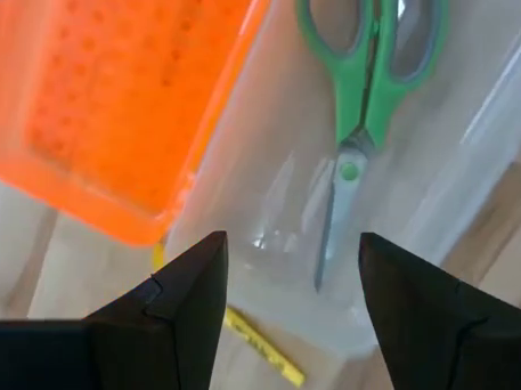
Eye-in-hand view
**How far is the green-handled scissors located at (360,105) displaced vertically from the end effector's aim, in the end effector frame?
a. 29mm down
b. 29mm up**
b.

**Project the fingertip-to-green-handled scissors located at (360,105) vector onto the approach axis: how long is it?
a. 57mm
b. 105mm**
b.

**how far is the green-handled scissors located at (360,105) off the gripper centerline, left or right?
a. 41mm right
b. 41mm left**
a.

